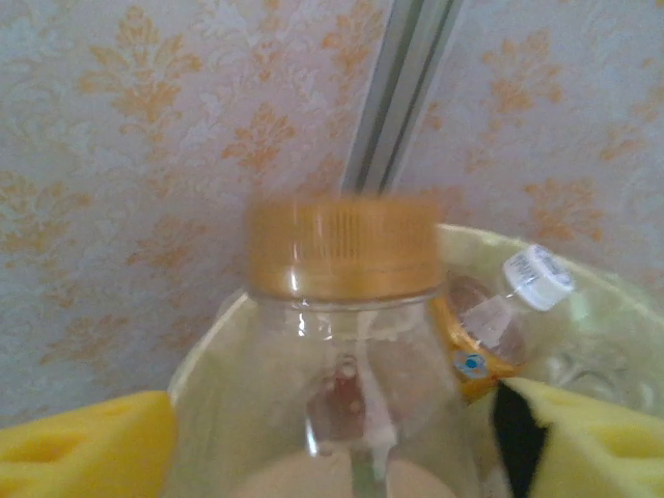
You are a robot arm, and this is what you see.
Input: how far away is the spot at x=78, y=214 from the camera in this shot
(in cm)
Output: approximately 21.5 centimetres
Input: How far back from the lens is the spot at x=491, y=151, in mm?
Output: approximately 298 millimetres
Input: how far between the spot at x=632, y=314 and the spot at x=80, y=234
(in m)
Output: approximately 0.297 metres
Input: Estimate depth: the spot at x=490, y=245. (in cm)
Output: approximately 22.4 centimetres
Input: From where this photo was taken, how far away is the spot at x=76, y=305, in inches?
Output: approximately 10.1 inches
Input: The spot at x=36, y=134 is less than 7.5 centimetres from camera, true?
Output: no
